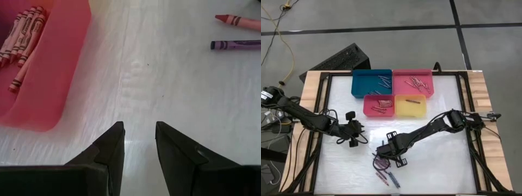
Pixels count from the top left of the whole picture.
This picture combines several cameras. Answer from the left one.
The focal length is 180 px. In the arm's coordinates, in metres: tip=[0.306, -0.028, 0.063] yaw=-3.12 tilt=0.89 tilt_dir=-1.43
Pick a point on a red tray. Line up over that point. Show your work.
Red tray: pixel (70, 71)
Spot straight below the gripper: (143, 152)
Gap right in the picture ~ -0.073 m
Gap up in the picture ~ 0.086 m
Picture right, in the arm's axes = (cos(yaw), sin(yaw)) = (cos(-3.12), sin(-3.12)) = (-1.000, -0.022)
Picture up, in the arm's axes = (-sin(yaw), cos(yaw)) = (0.022, -1.000)
Move = gap right * picture right + gap up * picture up = -0.073 * (-1.000, -0.022) + 0.086 * (0.022, -1.000) = (0.075, -0.084) m
Goal = tip + move = (0.306, -0.028) + (0.075, -0.084) = (0.381, -0.112) m
Distance to move = sqrt(0.075**2 + (-0.084)**2) = 0.113 m
Lined up already (within 0.02 m)? 0.113 >= 0.02, so no
